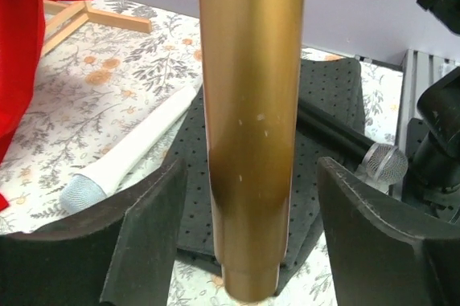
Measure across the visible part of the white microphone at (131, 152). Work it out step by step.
Actual span ≈ 20.8 cm
Endpoints: (63, 208), (188, 107)
Apparent span = √((188 - 63)² + (208 - 107)²) = 161 px
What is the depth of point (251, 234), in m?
0.13
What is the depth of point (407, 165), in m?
0.42
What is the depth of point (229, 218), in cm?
12.7
